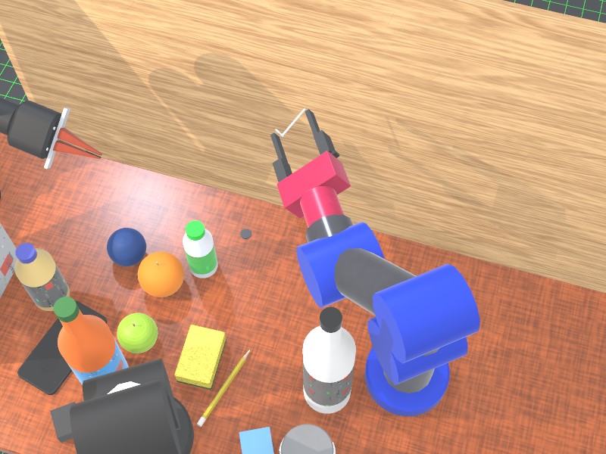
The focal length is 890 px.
farther from viewpoint the bottle at [86, 342] vs the spot at pixel [276, 163]	spot at pixel [276, 163]
point-to-point distance the pencil at [222, 390]–the bottle at [86, 342] (meters)	0.27
estimated 3D distance, the spot at pixel [294, 265] to the spot at pixel [192, 255] (meters)	0.19
direct distance the spot at pixel [276, 163]–the spot at pixel [328, 262] (meters)	0.26
the spot at pixel [328, 286] distance from the spot at pixel [226, 384] (meters)	0.25
